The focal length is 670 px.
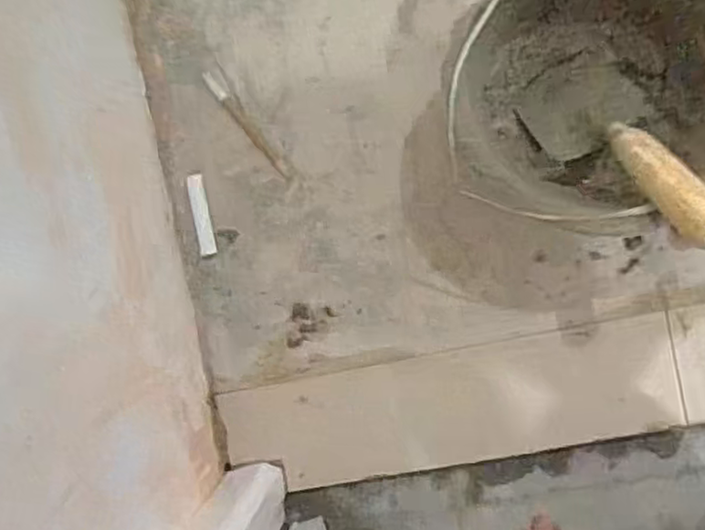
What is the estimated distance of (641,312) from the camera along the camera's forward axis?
2.286 feet

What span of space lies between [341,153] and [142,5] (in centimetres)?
27.2

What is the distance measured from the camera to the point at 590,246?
687mm

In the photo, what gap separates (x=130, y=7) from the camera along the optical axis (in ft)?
2.402

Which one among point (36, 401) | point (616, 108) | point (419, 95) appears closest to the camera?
point (36, 401)

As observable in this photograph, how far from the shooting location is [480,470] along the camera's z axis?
0.751 meters

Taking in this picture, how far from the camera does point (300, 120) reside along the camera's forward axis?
2.377 feet

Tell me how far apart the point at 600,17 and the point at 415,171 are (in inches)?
9.15

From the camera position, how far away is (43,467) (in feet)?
1.359

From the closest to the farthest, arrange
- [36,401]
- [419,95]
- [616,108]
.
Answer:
[36,401], [616,108], [419,95]

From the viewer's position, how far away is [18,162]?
18.87 inches

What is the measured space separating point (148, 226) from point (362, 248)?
223mm

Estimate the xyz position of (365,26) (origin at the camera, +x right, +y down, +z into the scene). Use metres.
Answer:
(0.014, -0.254, 0.715)

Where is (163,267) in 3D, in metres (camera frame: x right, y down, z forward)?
(-0.194, 0.002, 0.689)

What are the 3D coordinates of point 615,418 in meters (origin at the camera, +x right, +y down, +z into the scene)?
(0.279, 0.164, 0.714)

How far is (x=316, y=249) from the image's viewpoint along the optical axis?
73.1cm

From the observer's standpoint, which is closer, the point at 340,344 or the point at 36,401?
the point at 36,401

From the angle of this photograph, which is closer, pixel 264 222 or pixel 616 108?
pixel 616 108

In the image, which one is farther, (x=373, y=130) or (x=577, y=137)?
(x=373, y=130)

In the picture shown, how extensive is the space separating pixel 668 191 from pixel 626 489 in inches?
15.51

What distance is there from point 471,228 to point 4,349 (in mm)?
459

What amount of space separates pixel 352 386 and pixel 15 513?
15.71 inches

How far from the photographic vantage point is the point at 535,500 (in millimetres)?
746
